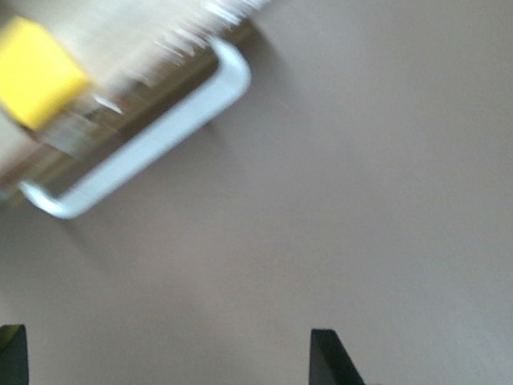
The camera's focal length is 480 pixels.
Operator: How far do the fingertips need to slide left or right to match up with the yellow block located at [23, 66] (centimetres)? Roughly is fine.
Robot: left by 10 cm
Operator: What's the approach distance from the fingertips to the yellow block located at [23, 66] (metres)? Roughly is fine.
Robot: 0.15 m
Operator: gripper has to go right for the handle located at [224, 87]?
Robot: yep
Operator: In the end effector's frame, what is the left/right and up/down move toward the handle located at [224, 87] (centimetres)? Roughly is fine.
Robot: right by 3 cm; up by 9 cm
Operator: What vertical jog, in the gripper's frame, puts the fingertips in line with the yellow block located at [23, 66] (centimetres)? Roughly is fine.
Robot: up by 11 cm
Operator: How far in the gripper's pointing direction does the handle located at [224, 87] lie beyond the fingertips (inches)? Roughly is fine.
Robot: 6 in
